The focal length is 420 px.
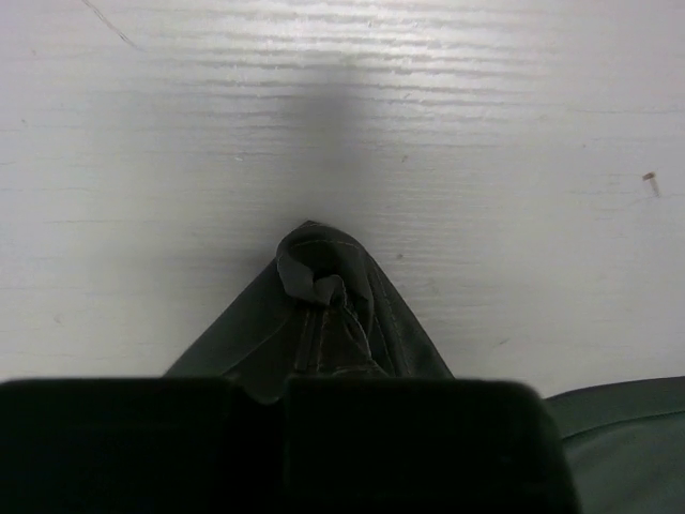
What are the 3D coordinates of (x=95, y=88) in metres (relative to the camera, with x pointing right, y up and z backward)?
(-0.071, 0.052, -0.124)

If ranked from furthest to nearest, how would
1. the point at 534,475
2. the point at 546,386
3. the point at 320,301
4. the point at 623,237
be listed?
the point at 546,386
the point at 623,237
the point at 320,301
the point at 534,475

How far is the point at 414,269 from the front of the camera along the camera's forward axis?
14.7cm

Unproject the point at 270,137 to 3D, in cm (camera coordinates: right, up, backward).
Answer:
(-2.0, 3.8, -13.0)

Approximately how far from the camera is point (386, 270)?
147mm

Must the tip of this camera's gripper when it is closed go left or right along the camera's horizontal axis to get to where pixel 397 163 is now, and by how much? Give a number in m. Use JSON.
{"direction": "right", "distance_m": 0.025}

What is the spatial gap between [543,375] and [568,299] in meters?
0.033

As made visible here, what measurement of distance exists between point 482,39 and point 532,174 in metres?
0.044

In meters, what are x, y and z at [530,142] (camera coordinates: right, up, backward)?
(0.062, 0.037, -0.132)

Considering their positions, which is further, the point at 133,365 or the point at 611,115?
the point at 133,365

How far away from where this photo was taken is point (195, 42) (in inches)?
4.74

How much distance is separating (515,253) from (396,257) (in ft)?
0.136

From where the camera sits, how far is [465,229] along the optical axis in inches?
5.59

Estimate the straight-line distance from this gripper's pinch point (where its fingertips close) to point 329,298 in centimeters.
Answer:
2.7

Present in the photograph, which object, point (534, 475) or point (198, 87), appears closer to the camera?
point (534, 475)

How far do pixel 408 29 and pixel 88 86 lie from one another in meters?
0.096

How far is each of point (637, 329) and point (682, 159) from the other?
6.3cm

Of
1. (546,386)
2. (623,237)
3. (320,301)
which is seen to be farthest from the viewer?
(546,386)

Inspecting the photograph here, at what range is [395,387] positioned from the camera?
0.113 ft

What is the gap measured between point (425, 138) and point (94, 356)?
0.143 metres

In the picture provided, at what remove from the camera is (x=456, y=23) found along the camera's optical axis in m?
0.120

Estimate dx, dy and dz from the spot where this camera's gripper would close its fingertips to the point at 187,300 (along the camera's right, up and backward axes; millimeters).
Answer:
(-47, 3, -1)

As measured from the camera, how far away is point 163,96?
4.94 inches

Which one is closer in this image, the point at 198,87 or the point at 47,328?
the point at 198,87

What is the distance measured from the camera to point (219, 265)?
0.145 meters

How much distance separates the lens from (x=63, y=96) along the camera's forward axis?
125 millimetres

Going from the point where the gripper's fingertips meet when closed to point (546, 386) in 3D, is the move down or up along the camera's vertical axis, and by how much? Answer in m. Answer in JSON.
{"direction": "down", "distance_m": 0.033}
